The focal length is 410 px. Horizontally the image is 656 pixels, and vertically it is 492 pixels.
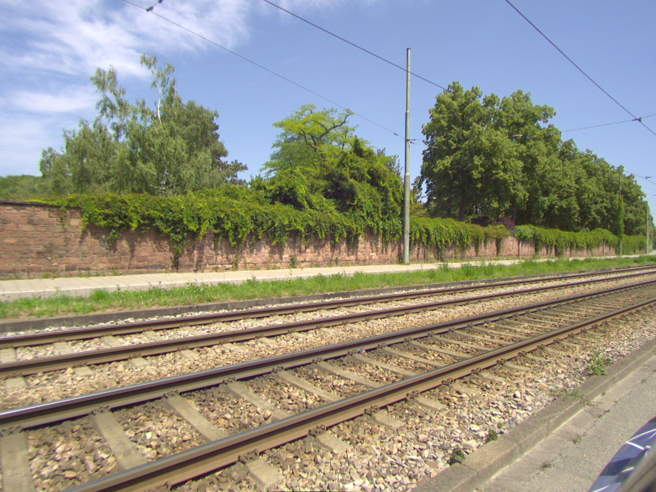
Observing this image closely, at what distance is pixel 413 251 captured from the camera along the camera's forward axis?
24.1m

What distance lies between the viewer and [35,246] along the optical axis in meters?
11.2

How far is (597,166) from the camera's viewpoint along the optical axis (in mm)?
60437

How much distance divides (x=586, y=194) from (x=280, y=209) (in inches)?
1856

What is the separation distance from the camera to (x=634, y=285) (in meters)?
15.8

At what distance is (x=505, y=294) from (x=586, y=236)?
43.4 metres

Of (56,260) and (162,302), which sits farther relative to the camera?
(56,260)

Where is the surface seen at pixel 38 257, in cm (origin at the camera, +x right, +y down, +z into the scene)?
(-823, 31, 1126)

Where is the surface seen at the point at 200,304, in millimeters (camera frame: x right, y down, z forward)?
(-2627, 1167, 8314)

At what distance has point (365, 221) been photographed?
20.8m

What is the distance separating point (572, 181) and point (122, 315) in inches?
1869

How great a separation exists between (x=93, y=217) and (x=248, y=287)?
226 inches

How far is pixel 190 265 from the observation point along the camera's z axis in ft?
46.5

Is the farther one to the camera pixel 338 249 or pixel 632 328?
pixel 338 249

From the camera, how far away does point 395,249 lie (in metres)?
22.9

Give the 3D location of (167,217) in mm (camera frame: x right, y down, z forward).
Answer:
(-5379, -929, 13391)

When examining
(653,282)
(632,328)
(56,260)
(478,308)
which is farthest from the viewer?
(653,282)

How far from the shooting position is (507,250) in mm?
33562

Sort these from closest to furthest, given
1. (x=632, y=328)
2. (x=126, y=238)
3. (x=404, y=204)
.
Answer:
(x=632, y=328) < (x=126, y=238) < (x=404, y=204)

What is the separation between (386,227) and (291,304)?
12.9 meters

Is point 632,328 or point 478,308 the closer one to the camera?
point 632,328

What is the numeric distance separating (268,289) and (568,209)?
51.1 meters

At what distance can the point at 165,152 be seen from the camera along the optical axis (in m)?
27.0
